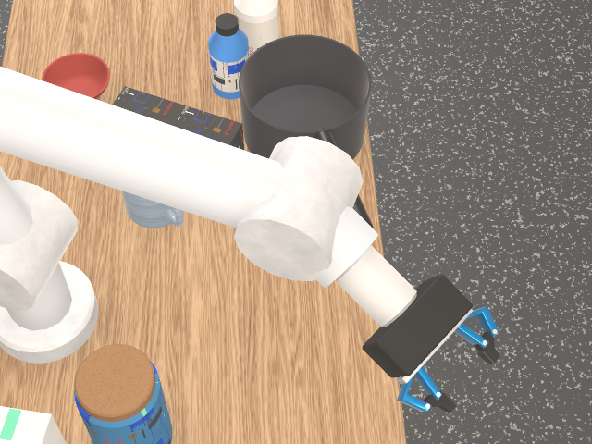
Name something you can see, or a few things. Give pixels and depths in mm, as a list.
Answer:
- jar [121, 398]: 929 mm
- bowl [79, 74]: 1366 mm

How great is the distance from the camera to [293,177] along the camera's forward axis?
0.89 meters

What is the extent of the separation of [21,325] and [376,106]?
163.3cm

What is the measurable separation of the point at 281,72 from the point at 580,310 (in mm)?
1198

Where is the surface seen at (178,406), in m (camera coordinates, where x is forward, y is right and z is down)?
(1.085, -0.131, 0.207)

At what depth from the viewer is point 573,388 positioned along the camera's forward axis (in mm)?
2120

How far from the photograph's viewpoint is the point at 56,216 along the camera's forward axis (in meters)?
1.01

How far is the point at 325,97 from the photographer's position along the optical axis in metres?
1.34

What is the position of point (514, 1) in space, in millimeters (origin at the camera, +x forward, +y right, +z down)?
(2817, 637, -642)

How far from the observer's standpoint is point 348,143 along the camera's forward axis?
4.075ft

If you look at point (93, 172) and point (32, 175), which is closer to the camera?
point (93, 172)

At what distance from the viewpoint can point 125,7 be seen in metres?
1.45

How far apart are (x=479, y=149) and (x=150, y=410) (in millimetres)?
1716

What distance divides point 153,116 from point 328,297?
314mm

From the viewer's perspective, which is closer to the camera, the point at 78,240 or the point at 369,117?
the point at 78,240

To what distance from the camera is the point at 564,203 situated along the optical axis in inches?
94.67

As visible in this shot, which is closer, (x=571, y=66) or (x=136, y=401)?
(x=136, y=401)

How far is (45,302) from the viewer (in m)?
1.06
